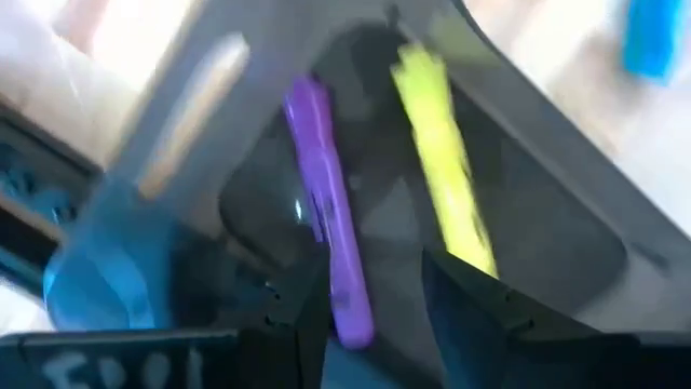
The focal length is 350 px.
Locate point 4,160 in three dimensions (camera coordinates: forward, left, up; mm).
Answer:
(140, 139, 15)

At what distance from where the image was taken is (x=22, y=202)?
143 millimetres

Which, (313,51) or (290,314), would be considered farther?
(313,51)

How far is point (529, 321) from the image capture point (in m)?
0.06

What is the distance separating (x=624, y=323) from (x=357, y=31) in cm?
18.6

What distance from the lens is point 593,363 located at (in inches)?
1.66

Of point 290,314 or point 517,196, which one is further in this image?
point 517,196

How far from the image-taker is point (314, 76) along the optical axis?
0.14m

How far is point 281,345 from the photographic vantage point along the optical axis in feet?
0.18

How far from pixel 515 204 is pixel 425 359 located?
0.10 metres

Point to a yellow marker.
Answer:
(443, 185)

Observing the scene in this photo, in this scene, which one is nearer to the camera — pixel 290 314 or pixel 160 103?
pixel 290 314

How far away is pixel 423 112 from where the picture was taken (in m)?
0.12

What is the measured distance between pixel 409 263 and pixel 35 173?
0.17 metres

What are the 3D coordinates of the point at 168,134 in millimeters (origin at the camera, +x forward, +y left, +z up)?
(154, 79, 28)

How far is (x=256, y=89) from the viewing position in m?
0.14

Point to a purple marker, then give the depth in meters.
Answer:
(317, 195), 0.148 meters

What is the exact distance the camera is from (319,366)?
0.285 feet

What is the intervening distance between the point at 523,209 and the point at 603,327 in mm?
81
